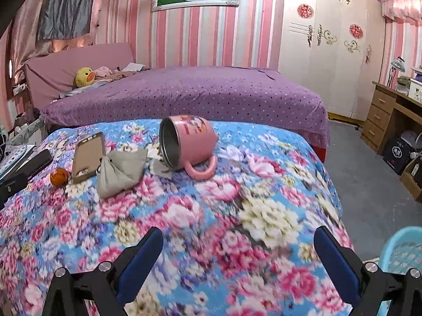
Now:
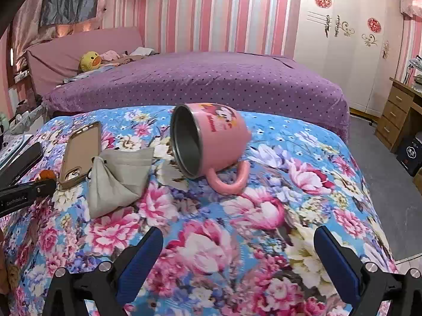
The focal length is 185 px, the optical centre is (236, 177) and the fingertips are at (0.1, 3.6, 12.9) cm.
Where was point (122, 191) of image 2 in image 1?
[124, 178]
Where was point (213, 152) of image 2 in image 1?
[188, 149]
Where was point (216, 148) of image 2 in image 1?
[190, 146]
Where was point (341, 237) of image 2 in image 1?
[285, 206]
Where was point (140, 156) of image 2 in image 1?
[137, 155]
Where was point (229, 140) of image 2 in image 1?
[200, 141]
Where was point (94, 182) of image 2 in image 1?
[103, 173]
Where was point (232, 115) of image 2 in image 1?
[202, 123]
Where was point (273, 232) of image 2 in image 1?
[230, 202]
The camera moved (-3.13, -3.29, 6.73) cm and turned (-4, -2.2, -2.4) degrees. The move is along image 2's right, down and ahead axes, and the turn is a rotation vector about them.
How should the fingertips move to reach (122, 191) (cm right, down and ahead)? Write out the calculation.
Match in image 1: (124, 178)
Lens distortion: too large to triangulate
Depth ≈ 15.3 cm
Right of the camera ≈ -10.9 cm
Down from the camera ≈ 1.4 cm
From the fingertips = (right, down, depth) − fingertips = (-10.9, 1.4, 15.3) − (0.1, 3.6, 12.9) = (-11.0, -2.2, 2.4) cm
If I closed now, would that point be between the fingertips? no
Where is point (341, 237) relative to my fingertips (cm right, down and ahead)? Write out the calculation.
Match in image 1: (285, 206)
Lens distortion: too large to triangulate
Depth ≈ 14.1 cm
Right of the camera ≈ 9.6 cm
Down from the camera ≈ 5.5 cm
From the fingertips = (right, down, depth) − fingertips = (9.6, 5.5, 14.1) − (0.1, 3.6, 12.9) = (9.5, 1.9, 1.2) cm
If I closed now, would that point be between the fingertips? no
